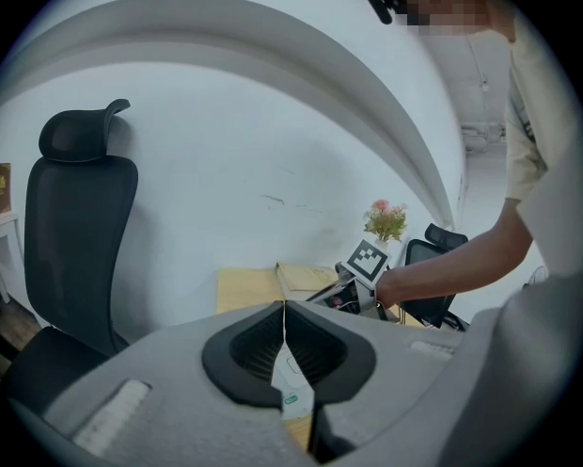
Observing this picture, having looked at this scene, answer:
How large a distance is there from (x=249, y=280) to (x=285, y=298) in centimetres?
12.7

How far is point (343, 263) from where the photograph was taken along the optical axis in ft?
0.718

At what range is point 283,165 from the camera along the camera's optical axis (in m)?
0.424

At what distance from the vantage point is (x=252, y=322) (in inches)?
2.76

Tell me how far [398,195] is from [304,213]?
684 millimetres

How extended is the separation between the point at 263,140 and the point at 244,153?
7.1cm

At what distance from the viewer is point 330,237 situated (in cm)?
59.1

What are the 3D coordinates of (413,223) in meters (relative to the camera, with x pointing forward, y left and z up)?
(0.962, -1.002, 0.078)

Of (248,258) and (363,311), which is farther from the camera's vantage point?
(248,258)

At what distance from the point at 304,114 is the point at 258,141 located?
0.196m

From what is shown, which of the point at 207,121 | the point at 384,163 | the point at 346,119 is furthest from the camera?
the point at 384,163

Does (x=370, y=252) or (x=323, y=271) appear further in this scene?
(x=323, y=271)

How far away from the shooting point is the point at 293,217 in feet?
1.615

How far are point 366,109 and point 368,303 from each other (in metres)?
0.754

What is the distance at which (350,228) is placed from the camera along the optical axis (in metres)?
0.628

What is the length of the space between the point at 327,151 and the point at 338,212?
0.803 feet

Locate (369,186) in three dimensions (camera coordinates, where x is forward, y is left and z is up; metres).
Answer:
(0.611, -0.371, 0.221)

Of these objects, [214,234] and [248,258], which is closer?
[214,234]

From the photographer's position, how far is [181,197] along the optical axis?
33.0cm

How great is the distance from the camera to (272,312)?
0.282 feet

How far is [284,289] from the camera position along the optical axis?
15.22 inches

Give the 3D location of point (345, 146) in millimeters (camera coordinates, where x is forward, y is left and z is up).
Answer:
(497, -219, 349)

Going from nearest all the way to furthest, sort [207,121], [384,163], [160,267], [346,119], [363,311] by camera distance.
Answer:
[363,311] → [207,121] → [160,267] → [346,119] → [384,163]
